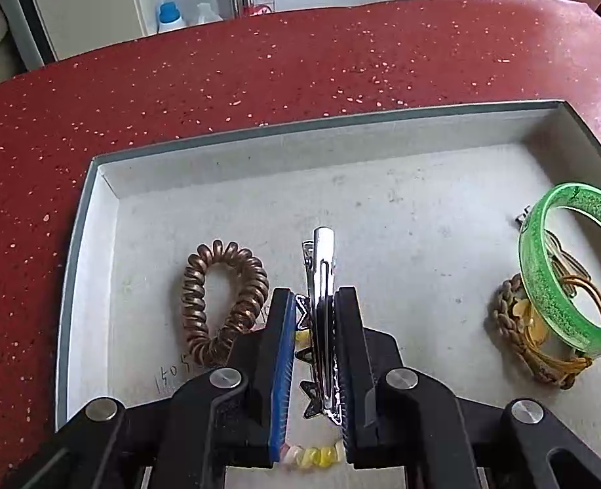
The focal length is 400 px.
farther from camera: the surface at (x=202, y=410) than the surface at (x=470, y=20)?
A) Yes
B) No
B
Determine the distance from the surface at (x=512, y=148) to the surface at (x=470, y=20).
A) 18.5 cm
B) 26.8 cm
A
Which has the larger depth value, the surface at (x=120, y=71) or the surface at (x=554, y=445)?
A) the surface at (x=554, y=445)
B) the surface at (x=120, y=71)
B
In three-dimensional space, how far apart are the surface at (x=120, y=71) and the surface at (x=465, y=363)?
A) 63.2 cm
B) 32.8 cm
B
